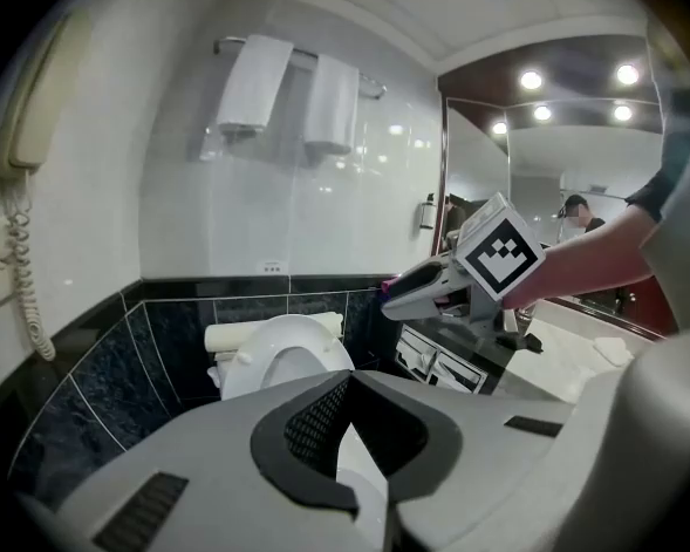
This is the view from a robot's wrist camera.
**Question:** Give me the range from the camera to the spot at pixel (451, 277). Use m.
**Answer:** Its depth is about 0.179 m.

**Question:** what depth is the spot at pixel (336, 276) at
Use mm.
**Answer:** It's roughly 646 mm from the lens.

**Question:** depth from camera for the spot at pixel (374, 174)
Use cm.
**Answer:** 61.8 cm from the camera.

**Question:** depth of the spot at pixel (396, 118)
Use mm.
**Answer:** It's 600 mm away.

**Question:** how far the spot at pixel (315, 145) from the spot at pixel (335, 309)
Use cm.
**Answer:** Looks like 55.9 cm.

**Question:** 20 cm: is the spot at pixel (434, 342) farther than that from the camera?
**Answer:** Yep.

